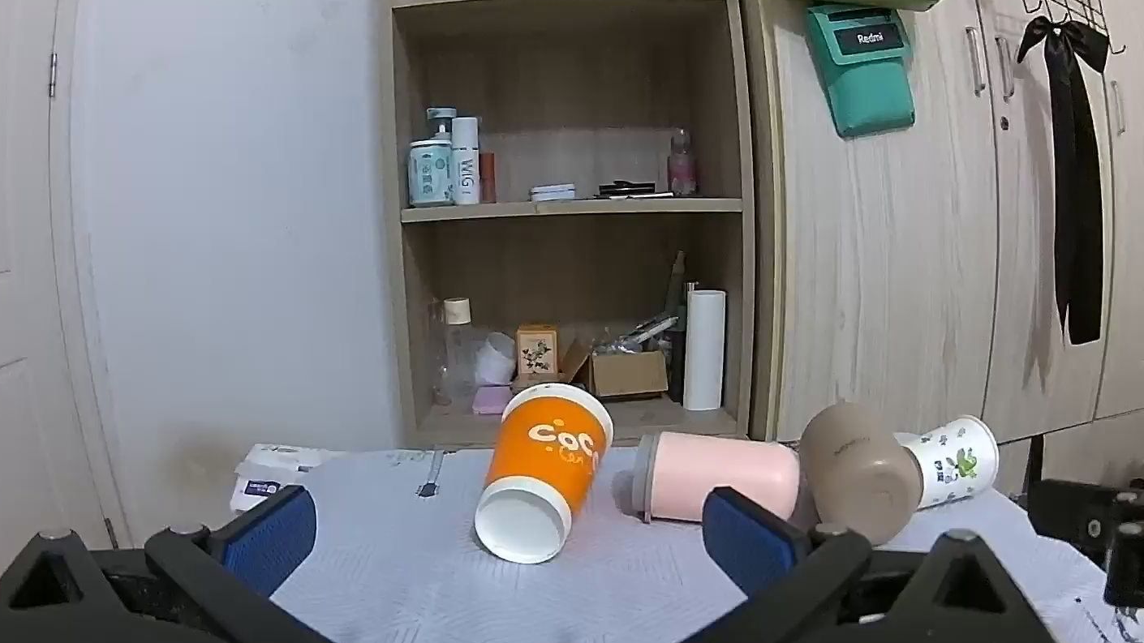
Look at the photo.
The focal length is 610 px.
Question: Horizontally in the photo, is the path from the orange paper cup at [556, 433] to the tan cup at [866, 485] to the right or to the left?
Answer: right

Question: Check this for me: is the orange paper cup at [556, 433] narrower than 2.7 centimeters? (Y/N)
Answer: N

